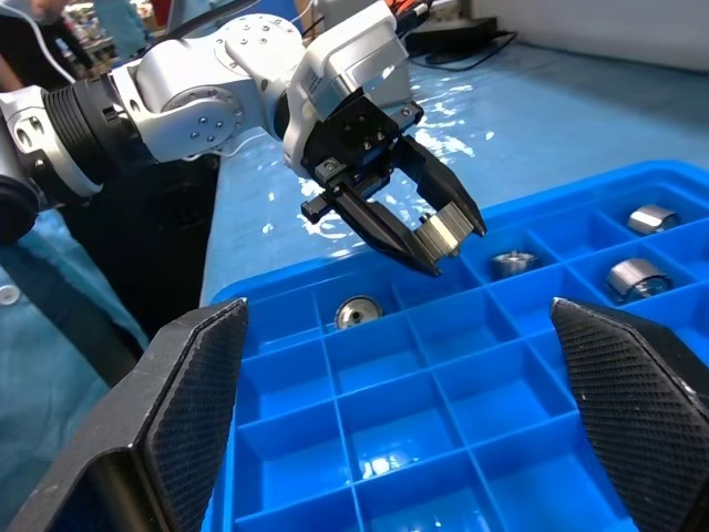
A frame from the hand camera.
Who's farther from the camera here, point (627, 472) or point (495, 278)?
Options: point (495, 278) | point (627, 472)
-> point (495, 278)
What is the direct line distance between point (100, 155) and point (495, 278)?
Options: 26.6 cm | 41.7 cm
-> 26.6 cm
What's the length of the vector from point (627, 472) to point (658, 451)?
-> 1.0 cm
Check: point (626, 437) nearer than 5.4 cm to camera?
Options: No | Yes
-> No
